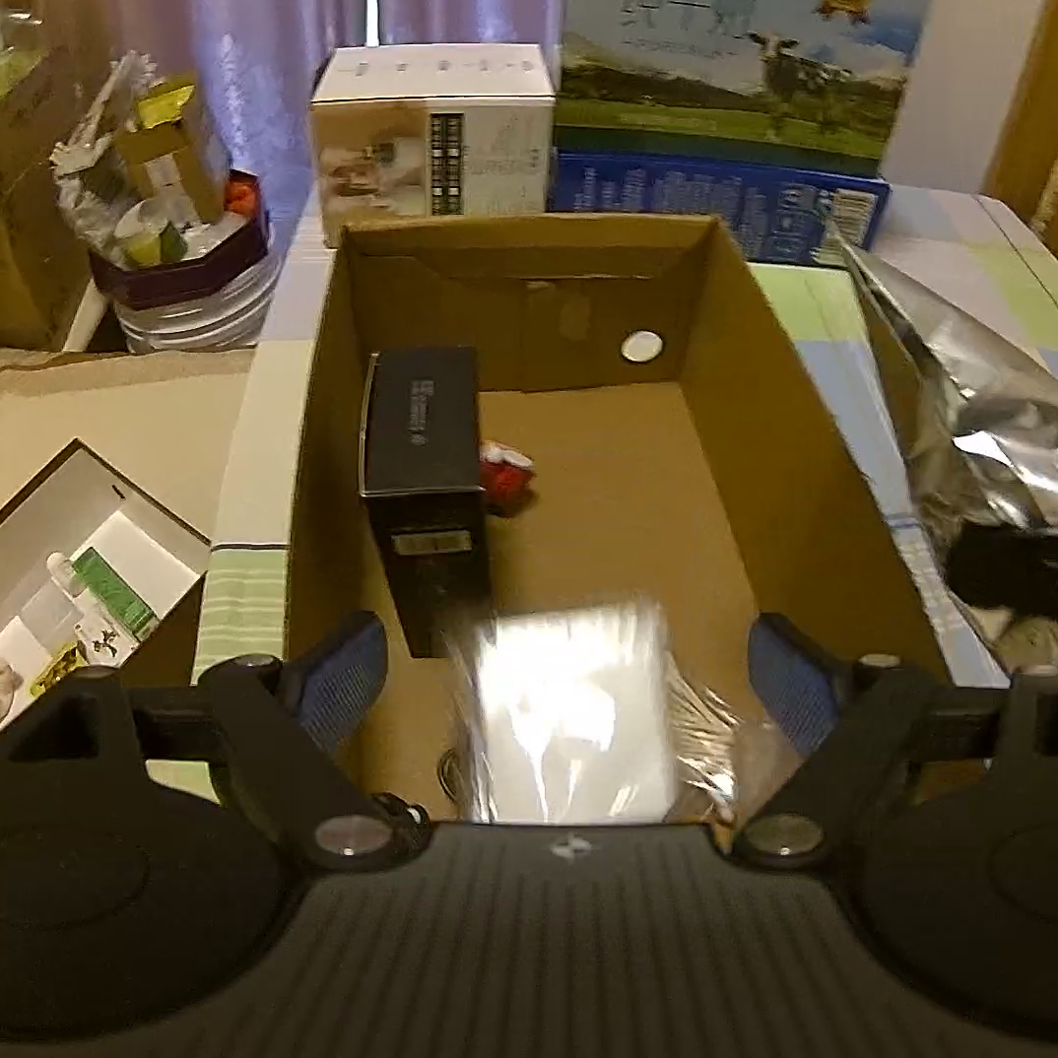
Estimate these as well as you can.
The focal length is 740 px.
Compared to the white box at <432, 148>, does the milk carton at <738, 68> lie to the left or the right in this wrist-camera image?
1: right 2: left
1: right
Taking the open cardboard box at <797, 414> as the reference, is the milk carton at <738, 68> farther or closer from the camera's point of view?
1: closer 2: farther
2: farther
The white box at <432, 148> is fixed in place; which horizontal direction should the open cardboard box at <797, 414> be shifted to reach it?
1: left 2: right
1: left
As seen in the frame, should the open cardboard box at <797, 414> be carried up or down to reach the white box at <432, 148>?
1: up 2: down
1: up
To place the pouch at <1015, 431> at the white box at <432, 148>, which direction across the image would it travel, left or right?
1: left 2: right
1: left
